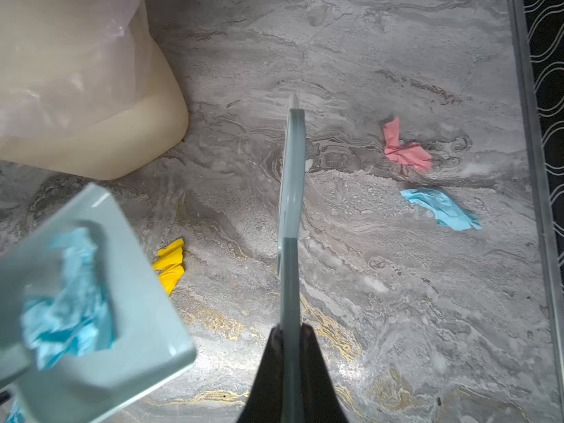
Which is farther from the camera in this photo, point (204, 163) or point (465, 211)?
point (204, 163)

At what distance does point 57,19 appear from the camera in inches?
6.35

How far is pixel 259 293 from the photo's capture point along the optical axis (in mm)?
329

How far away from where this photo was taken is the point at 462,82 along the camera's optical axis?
31.8 centimetres

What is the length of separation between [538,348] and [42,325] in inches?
18.74

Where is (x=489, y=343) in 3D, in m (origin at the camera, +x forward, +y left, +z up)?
(0.281, -0.253, -0.150)

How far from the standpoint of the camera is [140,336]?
0.171 meters

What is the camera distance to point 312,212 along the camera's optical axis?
33.0cm

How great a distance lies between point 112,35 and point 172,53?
0.235m

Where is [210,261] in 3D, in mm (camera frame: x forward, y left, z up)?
(344, 102, -66)

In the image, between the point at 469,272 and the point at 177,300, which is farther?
the point at 177,300

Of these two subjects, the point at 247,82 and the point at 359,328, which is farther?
the point at 247,82

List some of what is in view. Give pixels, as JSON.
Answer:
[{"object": "brush", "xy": [290, 219]}]

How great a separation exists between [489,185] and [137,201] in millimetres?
499

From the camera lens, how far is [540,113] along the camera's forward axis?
340mm

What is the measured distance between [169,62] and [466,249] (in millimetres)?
510

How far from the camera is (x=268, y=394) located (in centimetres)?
6.4

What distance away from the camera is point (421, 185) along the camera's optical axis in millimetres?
313
